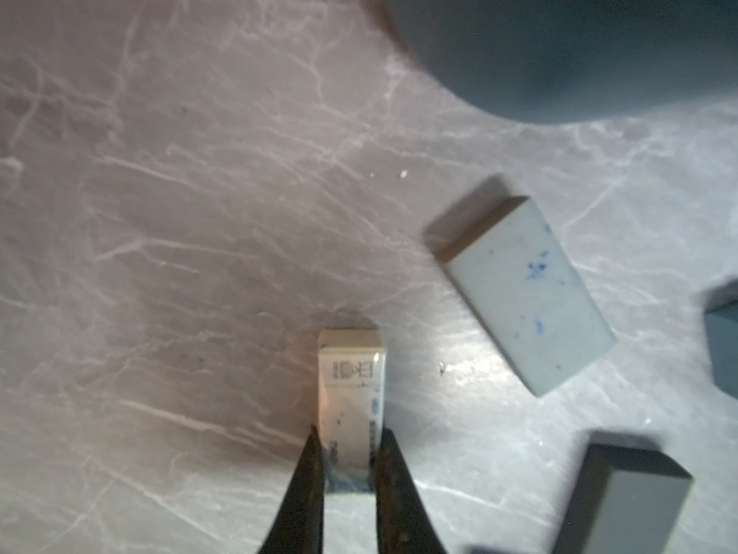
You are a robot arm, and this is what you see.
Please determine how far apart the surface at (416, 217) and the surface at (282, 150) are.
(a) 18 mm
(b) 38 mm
(b)
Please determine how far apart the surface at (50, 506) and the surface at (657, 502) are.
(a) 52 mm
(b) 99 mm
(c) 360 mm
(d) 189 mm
(d)
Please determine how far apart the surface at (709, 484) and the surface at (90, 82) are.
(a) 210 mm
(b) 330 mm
(a)
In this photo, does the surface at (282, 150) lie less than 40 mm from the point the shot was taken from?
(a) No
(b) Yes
(a)
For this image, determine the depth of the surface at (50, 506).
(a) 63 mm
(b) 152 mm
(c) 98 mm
(c)
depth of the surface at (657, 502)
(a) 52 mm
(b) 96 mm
(b)
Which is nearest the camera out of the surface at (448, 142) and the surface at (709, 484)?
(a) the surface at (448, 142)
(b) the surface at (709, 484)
(a)
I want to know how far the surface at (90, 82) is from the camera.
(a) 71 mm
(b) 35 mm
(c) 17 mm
(a)
